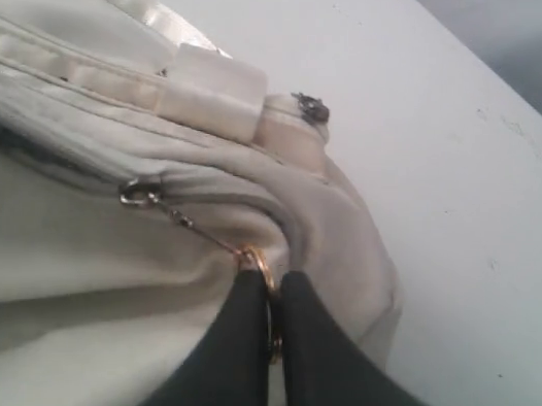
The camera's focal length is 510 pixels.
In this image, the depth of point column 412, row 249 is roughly 36.9 centimetres.
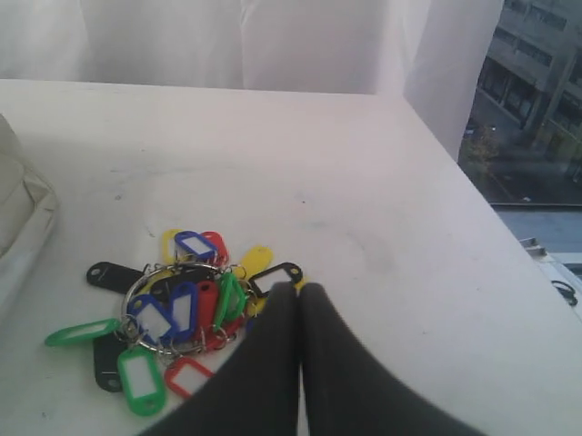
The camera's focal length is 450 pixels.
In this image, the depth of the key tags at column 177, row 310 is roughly 32.4 centimetres.
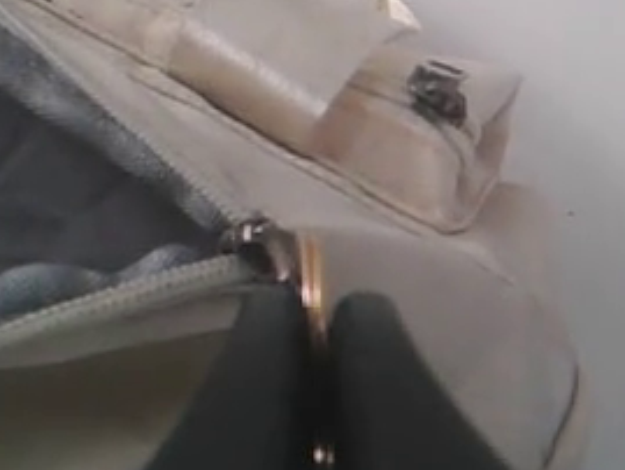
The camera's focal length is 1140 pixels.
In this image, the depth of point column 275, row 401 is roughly 9.6 centimetres.
